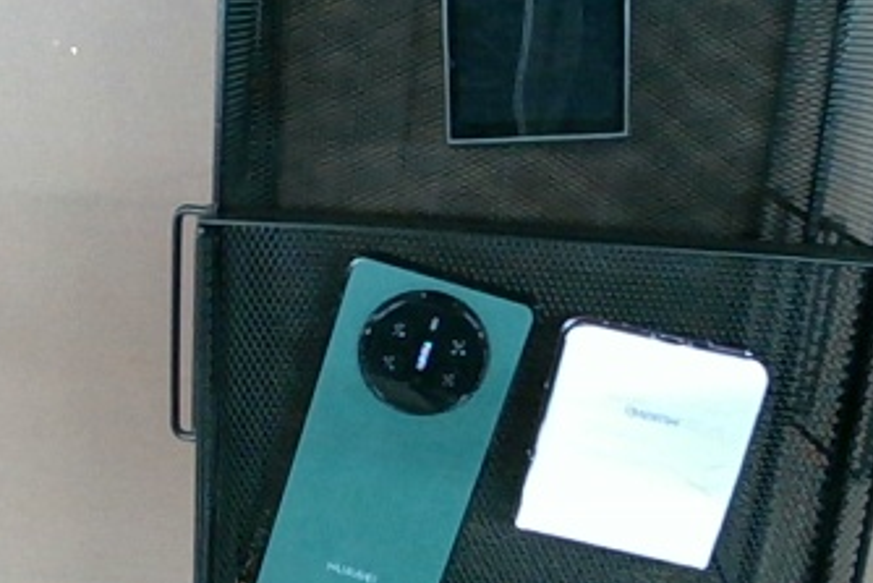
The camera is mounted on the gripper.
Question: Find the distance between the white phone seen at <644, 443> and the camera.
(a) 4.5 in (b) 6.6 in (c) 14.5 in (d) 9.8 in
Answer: (c) 14.5 in

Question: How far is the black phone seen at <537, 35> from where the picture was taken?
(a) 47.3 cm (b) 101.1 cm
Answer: (a) 47.3 cm

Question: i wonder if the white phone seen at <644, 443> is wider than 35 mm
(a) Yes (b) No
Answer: (a) Yes

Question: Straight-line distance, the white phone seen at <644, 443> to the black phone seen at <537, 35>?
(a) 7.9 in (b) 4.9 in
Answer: (a) 7.9 in

